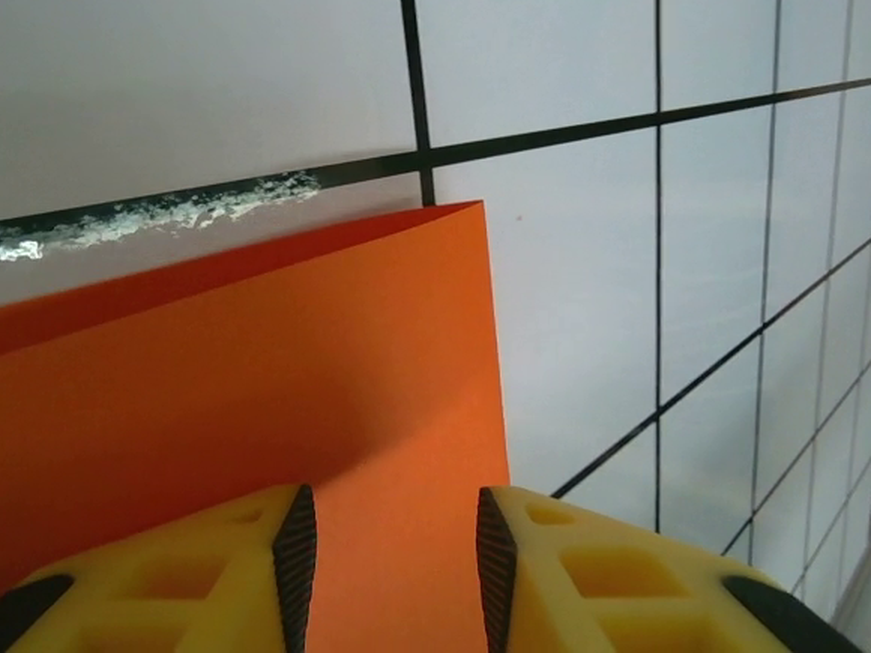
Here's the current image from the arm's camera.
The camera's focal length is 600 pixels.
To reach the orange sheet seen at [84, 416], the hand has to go left.
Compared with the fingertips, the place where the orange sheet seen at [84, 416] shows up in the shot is higher.
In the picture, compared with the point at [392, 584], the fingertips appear higher.
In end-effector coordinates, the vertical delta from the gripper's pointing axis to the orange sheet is 3 centimetres up.
